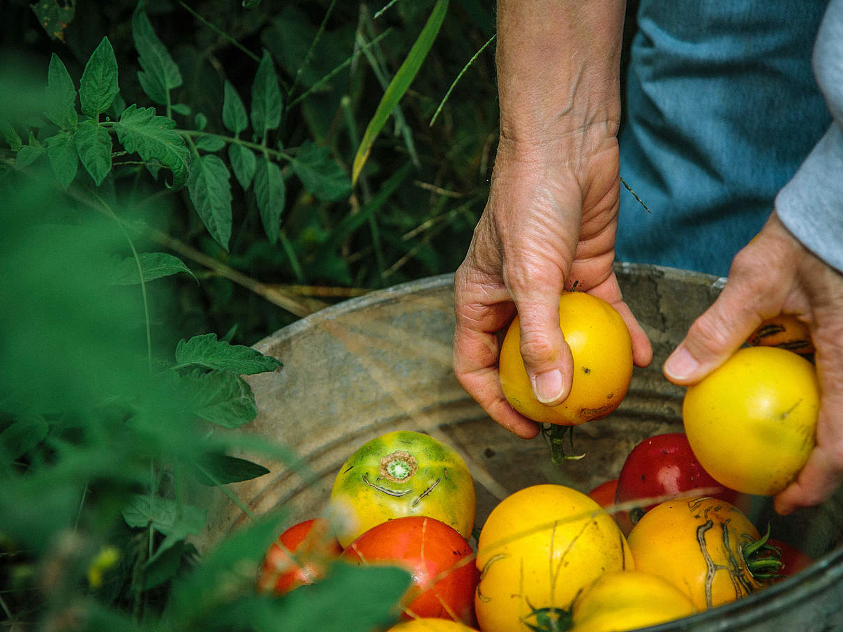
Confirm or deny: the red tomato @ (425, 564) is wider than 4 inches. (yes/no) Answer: No.
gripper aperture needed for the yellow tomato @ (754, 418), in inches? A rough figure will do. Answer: Approx. 3 inches.
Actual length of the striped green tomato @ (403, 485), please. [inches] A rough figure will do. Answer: Approx. 3 inches.
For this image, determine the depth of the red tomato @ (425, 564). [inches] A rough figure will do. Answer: Approx. 20 inches.
